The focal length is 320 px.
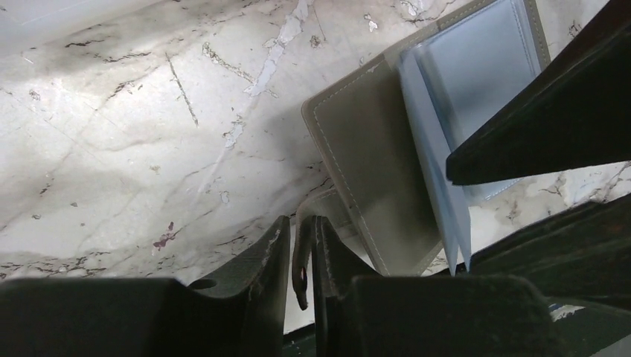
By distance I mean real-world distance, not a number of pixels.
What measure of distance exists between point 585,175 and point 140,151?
276 millimetres

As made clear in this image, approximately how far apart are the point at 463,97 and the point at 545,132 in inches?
2.64

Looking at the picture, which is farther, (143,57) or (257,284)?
(143,57)

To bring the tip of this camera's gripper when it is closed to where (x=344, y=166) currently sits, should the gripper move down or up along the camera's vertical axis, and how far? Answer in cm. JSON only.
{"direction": "up", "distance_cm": 2.5}

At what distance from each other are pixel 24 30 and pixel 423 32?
0.565 ft

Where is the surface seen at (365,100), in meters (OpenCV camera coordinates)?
(0.020, -0.035, 0.136)

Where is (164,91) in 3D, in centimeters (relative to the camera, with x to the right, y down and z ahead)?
(-6.7, -3.9, 13.8)

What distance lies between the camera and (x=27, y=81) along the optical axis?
0.407ft

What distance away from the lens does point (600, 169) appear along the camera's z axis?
224 mm

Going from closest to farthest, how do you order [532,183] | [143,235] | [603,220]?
[603,220], [143,235], [532,183]

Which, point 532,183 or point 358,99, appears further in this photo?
point 532,183

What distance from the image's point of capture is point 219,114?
5.76 inches

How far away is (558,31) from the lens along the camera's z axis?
0.190 meters

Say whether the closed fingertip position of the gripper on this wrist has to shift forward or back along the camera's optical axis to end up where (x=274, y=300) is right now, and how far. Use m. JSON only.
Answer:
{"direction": "back", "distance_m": 0.058}

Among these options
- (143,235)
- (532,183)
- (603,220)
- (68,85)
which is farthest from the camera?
(532,183)

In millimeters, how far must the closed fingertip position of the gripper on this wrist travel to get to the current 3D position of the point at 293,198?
20

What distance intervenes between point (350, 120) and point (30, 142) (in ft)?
0.426

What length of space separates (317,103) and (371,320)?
10.4 centimetres

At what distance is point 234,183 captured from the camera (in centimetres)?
15.5

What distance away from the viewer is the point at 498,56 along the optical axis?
0.534ft

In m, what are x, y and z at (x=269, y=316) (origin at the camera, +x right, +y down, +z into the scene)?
(-0.013, 0.034, 0.082)

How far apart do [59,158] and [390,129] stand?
141 millimetres

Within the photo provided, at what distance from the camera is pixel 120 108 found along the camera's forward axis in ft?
0.442

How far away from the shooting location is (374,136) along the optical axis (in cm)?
13.9

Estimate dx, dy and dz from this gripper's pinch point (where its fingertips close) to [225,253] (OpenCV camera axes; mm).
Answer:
(-40, 17, 12)

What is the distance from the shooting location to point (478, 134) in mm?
109

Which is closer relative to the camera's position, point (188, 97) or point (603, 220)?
point (603, 220)
